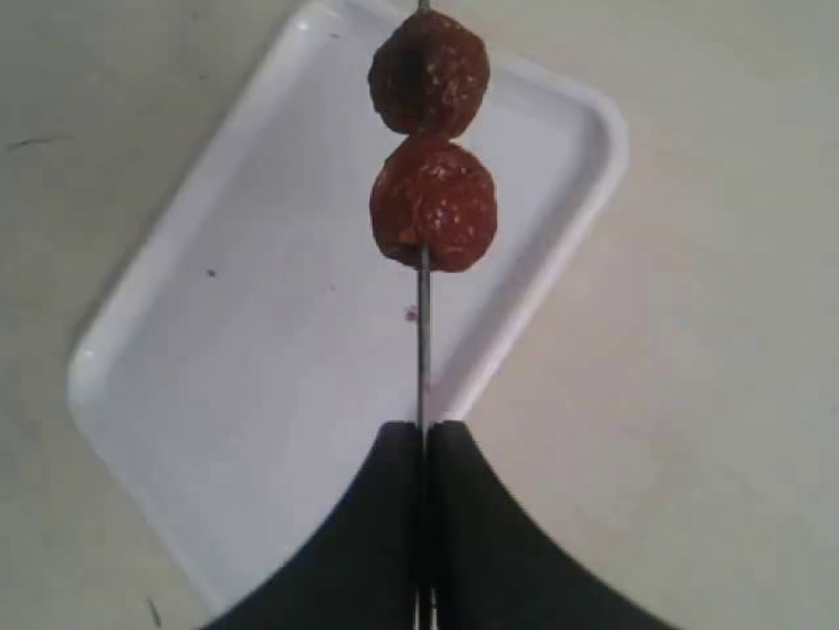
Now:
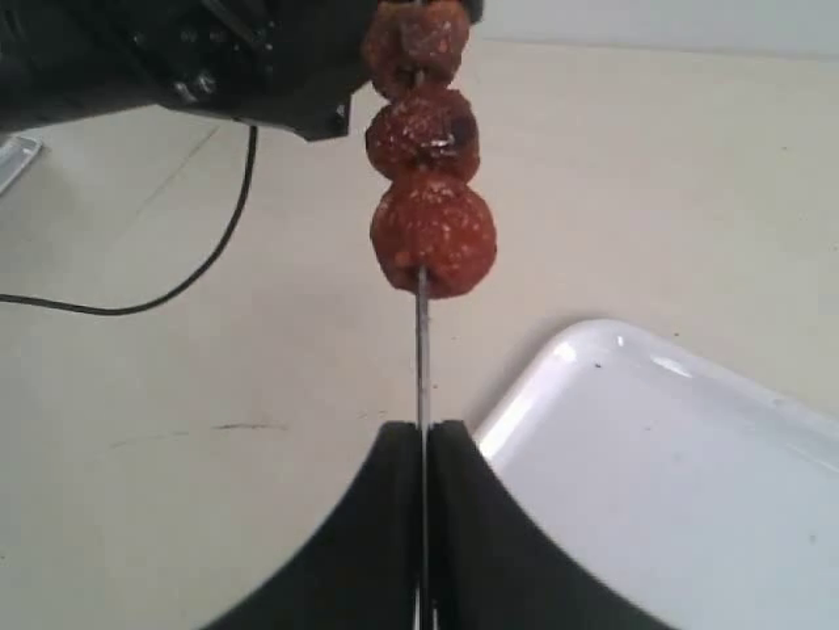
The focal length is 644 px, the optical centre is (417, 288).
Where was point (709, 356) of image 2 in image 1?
hidden
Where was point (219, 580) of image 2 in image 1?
[31, 272]
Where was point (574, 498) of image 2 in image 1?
[316, 153]
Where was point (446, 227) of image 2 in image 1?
moved
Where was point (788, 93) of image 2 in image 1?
out of view
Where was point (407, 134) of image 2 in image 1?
moved
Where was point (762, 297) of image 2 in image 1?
out of view
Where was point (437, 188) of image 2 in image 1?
moved
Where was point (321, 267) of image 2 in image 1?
out of view
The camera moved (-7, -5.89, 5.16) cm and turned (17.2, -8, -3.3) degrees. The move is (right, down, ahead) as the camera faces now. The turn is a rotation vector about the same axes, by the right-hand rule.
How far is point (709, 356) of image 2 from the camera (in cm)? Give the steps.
In image 1: hidden, so can't triangulate
Depth ≈ 28.0 cm
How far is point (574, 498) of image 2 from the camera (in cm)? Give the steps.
In image 1: (316, 153)
Lens distortion: small
Corrected for the turn = (316, 153) rotated by (-17.2, 8, 3.3) degrees = (410, 346)
Parallax in x = 410 − 574 = -164 px
Pixels from centre = 410 − 417 = -7 px
Depth = (focal length × move right − pixels from centre × move ahead) ÷ parallax = (644 × (-7) − (-7) × 5.16) ÷ (-164) = (-4508 − (-36.12)) ÷ (-164) = -4471.88 ÷ (-164) = 27.3 cm
